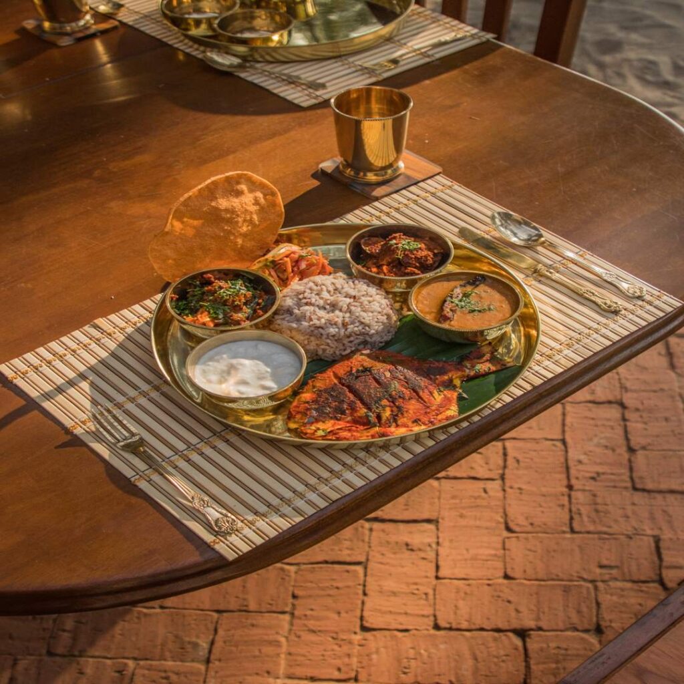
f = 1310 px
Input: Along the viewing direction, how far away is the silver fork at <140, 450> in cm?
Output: 98.9
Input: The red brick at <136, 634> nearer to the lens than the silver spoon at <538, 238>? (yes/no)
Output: No.
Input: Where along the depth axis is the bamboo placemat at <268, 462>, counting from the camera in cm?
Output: 98.1
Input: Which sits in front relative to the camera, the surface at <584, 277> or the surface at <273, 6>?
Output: surface at <584, 277>
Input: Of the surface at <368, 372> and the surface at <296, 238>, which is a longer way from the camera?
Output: surface at <296, 238>
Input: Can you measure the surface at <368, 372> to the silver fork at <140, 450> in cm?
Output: 18.4
